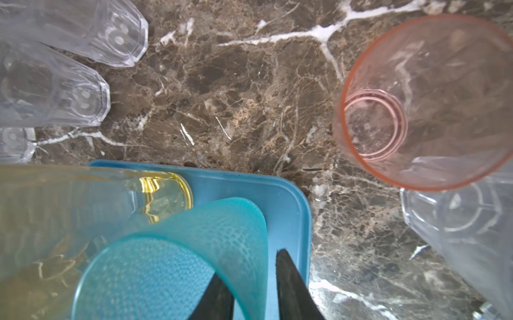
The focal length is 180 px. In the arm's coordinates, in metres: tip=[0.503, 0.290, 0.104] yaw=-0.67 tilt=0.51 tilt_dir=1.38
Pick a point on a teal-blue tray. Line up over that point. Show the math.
Teal-blue tray: at (276, 196)
Spot straight below the gripper: (275, 213)
Offset right in the image ≈ 0.001 m
Offset up in the image ≈ 0.016 m
Image right, in the arm's axes = (cos(yaw), sin(yaw)) = (cos(-0.67), sin(-0.67)) = (0.784, -0.621)
Image up, in the arm's axes = (-sin(yaw), cos(yaw)) = (0.621, 0.784)
Move = offset right × image right + offset up × image up = 0.001 × (0.784, -0.621) + 0.016 × (0.621, 0.784) = (0.011, 0.012) m
Target = tip + move = (0.503, 0.290) + (0.011, 0.012) = (0.514, 0.302) m
Length of the move = √(0.011² + 0.012²) = 0.016 m
Lined up before the move (within 0.02 m)? 0.016 < 0.02, so yes
